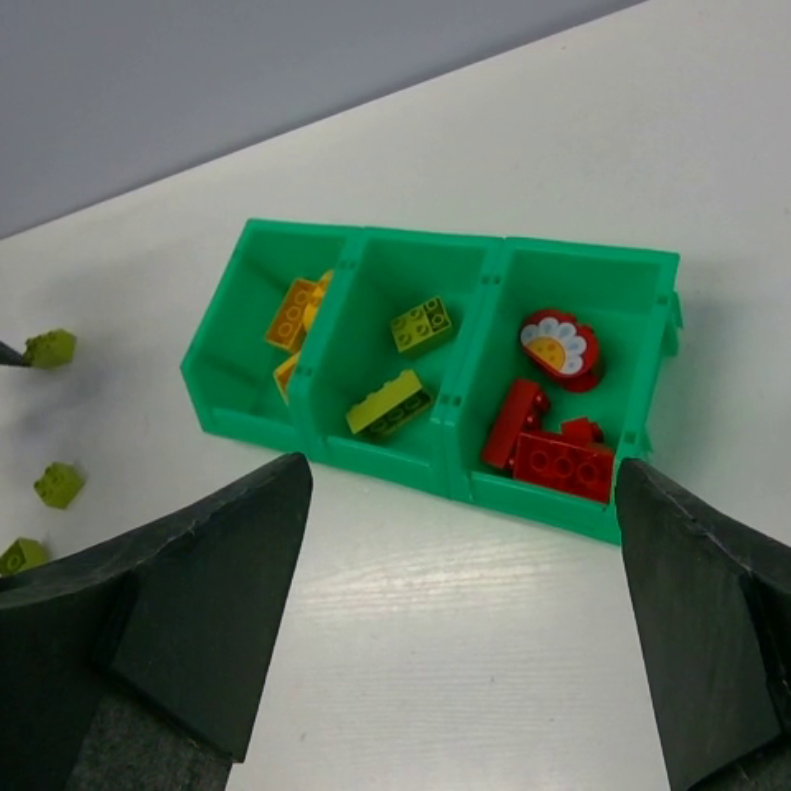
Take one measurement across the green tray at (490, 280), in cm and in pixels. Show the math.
Physical size ≈ 17.8 cm
Opposite edges: (395, 481), (462, 237)
Size in the image = sqrt((462 - 395)^2 + (481 - 237)^2) = 253 px
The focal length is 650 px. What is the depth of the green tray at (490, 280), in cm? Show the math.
Distance = focal length * physical size / size in the image = 650 * 17.8 / 253 = 45.7 cm
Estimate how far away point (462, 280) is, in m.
0.501
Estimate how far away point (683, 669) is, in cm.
10.0
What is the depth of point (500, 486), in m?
0.418
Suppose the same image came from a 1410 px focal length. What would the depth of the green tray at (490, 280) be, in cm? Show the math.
Distance = focal length * physical size / size in the image = 1410 * 17.8 / 253 = 99.2 cm
